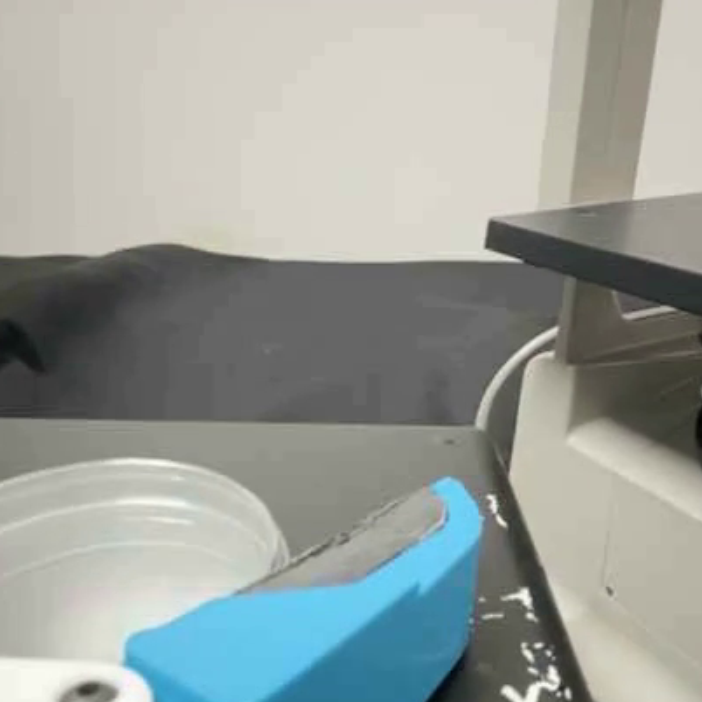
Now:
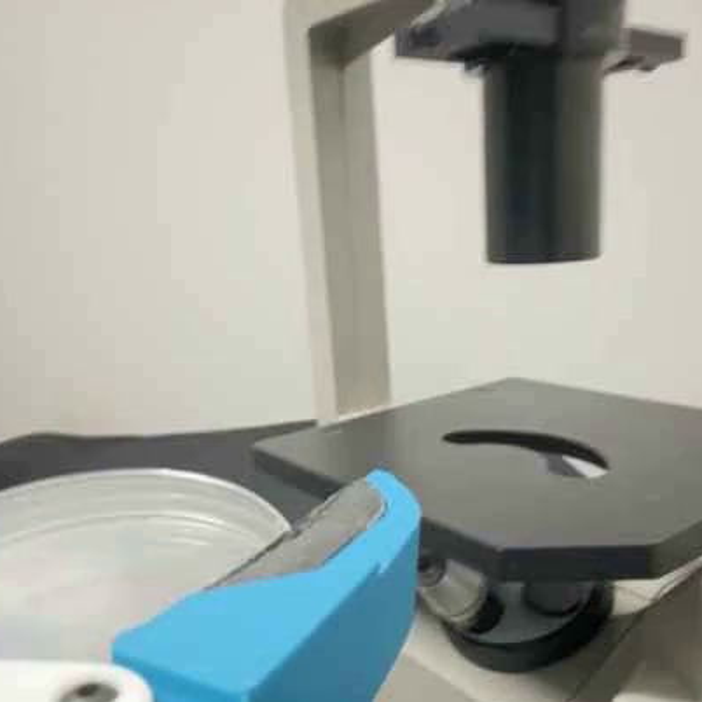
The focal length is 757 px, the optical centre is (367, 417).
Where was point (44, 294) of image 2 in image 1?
[181, 93]
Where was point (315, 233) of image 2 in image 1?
out of view
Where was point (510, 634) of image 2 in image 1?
out of view
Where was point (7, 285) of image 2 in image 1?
[144, 81]
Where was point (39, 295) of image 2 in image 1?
[175, 95]
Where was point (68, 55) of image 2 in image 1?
out of view
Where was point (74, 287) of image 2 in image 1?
[212, 87]
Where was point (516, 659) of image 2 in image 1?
out of view
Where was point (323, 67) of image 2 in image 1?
out of view
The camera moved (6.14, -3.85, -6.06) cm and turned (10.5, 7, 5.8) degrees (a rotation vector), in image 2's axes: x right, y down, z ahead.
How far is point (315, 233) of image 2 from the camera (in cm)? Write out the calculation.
Same point in image 1: out of view, so can't triangulate
Depth ≈ 41.0 cm
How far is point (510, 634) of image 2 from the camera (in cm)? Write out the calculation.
Same point in image 1: out of view, so can't triangulate
Depth ≈ 32.8 cm
